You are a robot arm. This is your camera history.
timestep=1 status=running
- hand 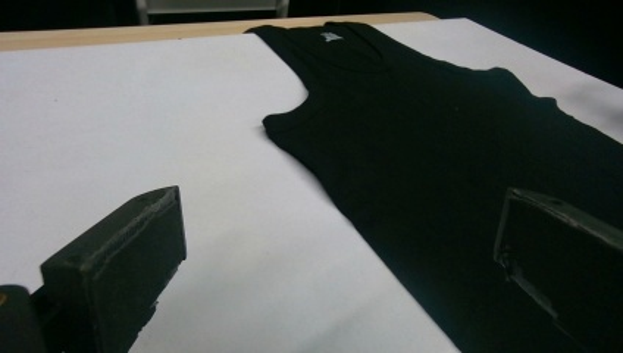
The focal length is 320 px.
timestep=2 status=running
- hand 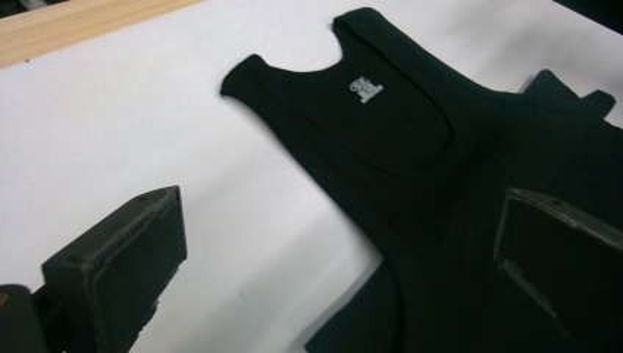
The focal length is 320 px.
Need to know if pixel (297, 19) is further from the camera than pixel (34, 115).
yes
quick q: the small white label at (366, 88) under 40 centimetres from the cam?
yes
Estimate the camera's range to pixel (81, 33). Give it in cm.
30.4 centimetres
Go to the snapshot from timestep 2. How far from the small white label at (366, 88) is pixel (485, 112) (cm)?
11.7 centimetres
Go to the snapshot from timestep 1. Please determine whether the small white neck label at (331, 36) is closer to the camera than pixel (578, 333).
no
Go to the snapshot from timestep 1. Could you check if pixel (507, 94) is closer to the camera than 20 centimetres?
no
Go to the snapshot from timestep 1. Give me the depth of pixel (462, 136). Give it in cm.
31.8 centimetres
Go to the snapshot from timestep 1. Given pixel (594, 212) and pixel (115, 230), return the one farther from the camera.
pixel (594, 212)
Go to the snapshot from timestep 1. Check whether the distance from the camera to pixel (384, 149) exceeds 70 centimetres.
no
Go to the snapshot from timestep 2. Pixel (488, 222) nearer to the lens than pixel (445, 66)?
yes
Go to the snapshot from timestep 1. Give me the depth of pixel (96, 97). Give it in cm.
26.2 centimetres
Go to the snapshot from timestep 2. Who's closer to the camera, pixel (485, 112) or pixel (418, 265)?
pixel (418, 265)
